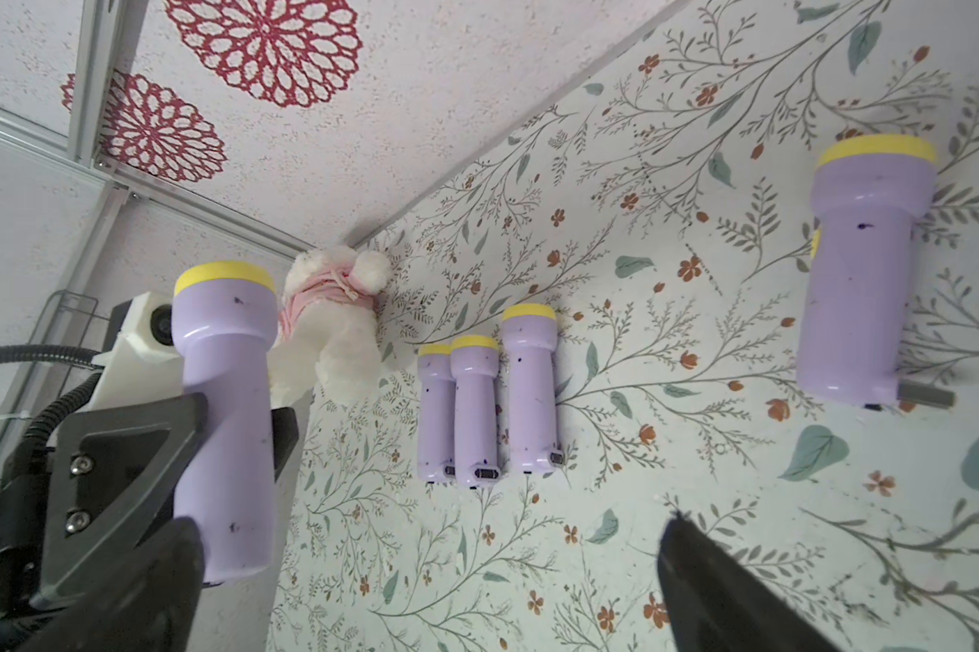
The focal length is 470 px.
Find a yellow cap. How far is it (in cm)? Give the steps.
Location: (230, 269)
Endpoints: (178, 279), (270, 276)
Size in the image = √((270 - 178)² + (279 - 276)²) = 92 px
True size ≈ 4.0 cm
Distance from the camera = focal length · true size / size in the image = 470 · 4.0 / 92 = 20.4 cm
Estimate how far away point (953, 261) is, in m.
0.225
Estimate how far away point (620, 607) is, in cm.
29.4
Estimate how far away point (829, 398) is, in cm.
23.3
